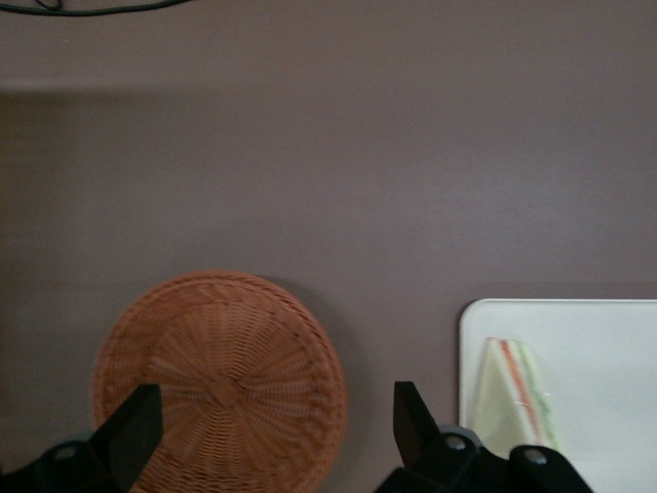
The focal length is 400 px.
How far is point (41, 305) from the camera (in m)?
0.52
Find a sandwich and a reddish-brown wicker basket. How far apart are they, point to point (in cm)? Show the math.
Sandwich: at (510, 395), depth ≈ 45.7 cm
Reddish-brown wicker basket: at (221, 381), depth ≈ 48.9 cm
Offset in the image plane ≈ 34.2 cm
Depth offset = 48.9 − 45.7 = 3.2 cm
Distance = √(offset in the image plane² + depth offset²) = √(34.2² + 3.2²) = 34.3 cm
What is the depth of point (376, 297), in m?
0.49
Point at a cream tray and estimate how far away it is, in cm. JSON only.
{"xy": [606, 349], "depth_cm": 47.2}
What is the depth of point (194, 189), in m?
0.51
